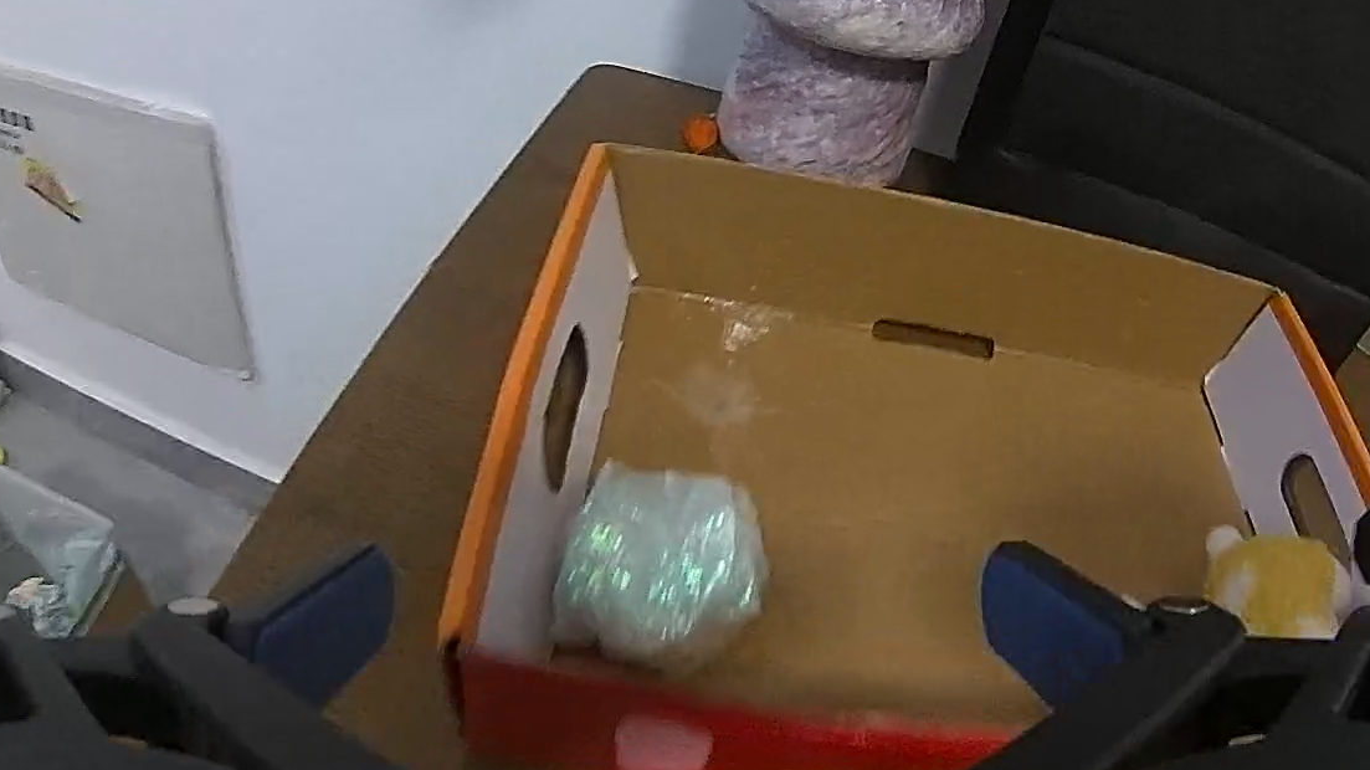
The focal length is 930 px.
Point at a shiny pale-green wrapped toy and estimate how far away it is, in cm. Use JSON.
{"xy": [662, 579], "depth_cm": 24.3}
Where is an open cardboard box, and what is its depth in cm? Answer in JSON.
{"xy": [904, 250], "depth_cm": 38.5}
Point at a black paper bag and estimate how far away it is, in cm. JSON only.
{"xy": [1265, 14], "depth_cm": 35.9}
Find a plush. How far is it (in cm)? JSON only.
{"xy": [1277, 579], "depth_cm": 27.5}
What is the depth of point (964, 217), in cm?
37.2
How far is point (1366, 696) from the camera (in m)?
0.073
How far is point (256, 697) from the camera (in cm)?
7.4
